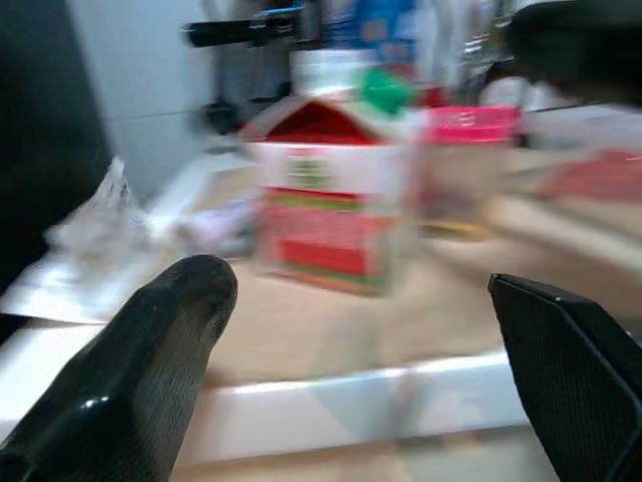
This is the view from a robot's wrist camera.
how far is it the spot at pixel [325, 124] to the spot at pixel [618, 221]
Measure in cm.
19.2
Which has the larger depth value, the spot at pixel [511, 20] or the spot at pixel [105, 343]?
spot at pixel [511, 20]
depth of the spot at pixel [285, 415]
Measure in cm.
15.1
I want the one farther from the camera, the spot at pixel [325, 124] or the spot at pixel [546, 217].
spot at pixel [546, 217]
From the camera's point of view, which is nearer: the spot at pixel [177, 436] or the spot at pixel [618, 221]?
spot at pixel [177, 436]
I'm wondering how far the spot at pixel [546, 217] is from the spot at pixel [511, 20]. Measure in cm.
16.5
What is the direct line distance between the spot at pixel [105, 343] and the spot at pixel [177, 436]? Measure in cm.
2.2
